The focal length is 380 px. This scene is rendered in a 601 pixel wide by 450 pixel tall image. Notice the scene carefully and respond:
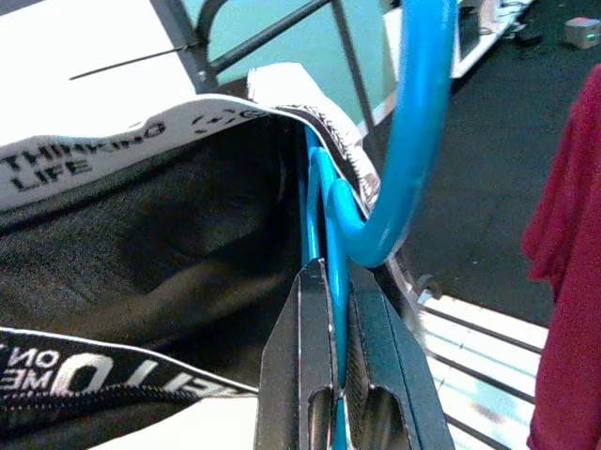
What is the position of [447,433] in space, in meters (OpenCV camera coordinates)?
(0.024, 0.035, 0.061)

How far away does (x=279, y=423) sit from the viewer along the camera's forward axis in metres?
0.061

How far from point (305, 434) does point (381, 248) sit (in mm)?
32

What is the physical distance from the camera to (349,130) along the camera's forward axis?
5.21 inches

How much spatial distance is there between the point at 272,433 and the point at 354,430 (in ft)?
0.062

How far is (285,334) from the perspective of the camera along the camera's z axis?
7.5 cm

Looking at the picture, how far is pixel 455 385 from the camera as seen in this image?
0.830 metres

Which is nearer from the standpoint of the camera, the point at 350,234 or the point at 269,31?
the point at 350,234

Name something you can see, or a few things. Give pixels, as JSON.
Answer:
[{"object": "blue wire hanger", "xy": [413, 112]}]

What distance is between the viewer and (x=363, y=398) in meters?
0.067

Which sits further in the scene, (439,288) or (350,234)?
(439,288)

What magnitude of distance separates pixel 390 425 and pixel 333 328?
19 mm

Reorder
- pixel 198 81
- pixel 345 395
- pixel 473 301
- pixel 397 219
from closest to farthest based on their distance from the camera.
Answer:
pixel 397 219 → pixel 345 395 → pixel 198 81 → pixel 473 301

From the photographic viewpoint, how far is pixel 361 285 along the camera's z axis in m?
0.083

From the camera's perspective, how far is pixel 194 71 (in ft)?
1.368

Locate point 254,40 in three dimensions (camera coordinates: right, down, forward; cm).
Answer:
(-5.8, -22.5, 47.3)

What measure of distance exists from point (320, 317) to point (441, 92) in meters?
0.047

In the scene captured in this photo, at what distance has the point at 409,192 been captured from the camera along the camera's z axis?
5.4cm
